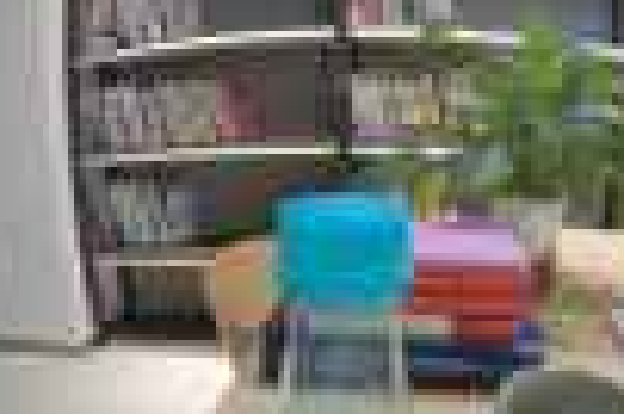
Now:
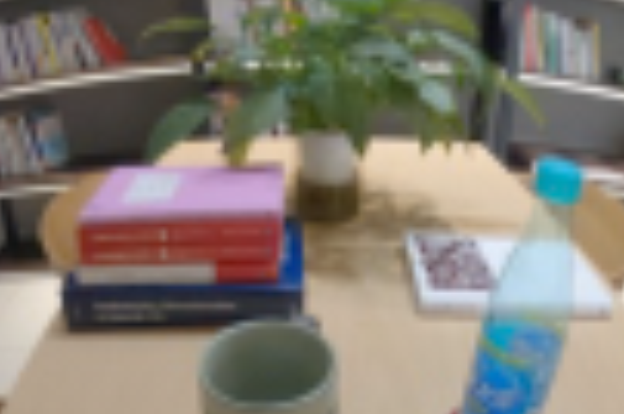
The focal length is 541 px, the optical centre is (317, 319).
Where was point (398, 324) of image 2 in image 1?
out of view
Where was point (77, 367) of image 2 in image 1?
out of view
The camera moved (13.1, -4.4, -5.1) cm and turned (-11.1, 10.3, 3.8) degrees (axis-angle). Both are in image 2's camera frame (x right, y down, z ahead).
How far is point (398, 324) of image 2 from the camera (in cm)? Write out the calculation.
Match in image 1: out of view, so can't triangulate
Depth ≈ 55.7 cm
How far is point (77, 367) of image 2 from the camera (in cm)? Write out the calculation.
Match in image 1: out of view, so can't triangulate
Depth ≈ 49.3 cm
